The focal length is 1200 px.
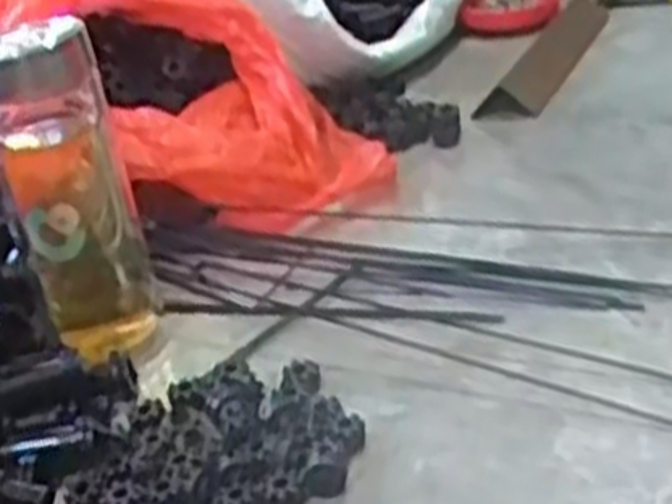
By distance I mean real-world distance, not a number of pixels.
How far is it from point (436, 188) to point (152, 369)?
252 millimetres

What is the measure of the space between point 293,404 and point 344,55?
406mm

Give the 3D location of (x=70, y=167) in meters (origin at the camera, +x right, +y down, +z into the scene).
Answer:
(-0.132, -0.042, 0.607)

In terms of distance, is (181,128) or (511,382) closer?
(511,382)

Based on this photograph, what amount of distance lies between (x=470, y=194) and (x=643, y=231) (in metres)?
0.147

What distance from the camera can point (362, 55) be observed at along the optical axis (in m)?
0.911

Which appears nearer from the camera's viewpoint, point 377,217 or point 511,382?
point 511,382

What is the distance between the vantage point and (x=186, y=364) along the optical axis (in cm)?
66.1

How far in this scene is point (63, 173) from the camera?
60.4 centimetres

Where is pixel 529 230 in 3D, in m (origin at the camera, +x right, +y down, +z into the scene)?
(0.112, -0.013, 0.697)

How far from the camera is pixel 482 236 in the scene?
0.704m

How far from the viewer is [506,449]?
0.538 m

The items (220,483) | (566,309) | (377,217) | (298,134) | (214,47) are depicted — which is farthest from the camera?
(214,47)

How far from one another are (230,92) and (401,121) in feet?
0.397

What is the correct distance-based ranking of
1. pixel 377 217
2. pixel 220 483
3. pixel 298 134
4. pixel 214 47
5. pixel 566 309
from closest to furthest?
pixel 220 483
pixel 566 309
pixel 377 217
pixel 298 134
pixel 214 47

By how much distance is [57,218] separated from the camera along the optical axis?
1.983 feet

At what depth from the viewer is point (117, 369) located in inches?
23.93

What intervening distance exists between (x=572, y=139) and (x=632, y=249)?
0.584 ft

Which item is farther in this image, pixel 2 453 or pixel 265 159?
pixel 265 159

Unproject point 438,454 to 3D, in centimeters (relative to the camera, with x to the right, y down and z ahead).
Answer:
(4.6, 9.1, 53.6)

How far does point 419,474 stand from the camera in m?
0.529

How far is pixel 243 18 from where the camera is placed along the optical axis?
866mm

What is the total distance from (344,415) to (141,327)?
0.506 ft
